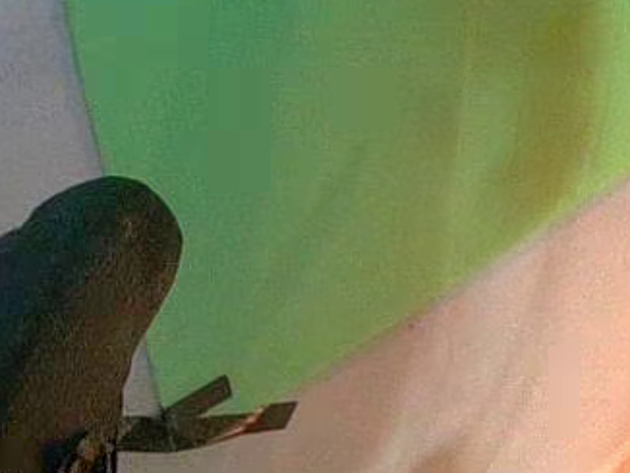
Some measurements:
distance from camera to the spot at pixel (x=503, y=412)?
56.8cm

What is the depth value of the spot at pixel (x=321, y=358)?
37.5cm

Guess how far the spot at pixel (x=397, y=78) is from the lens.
30.6cm

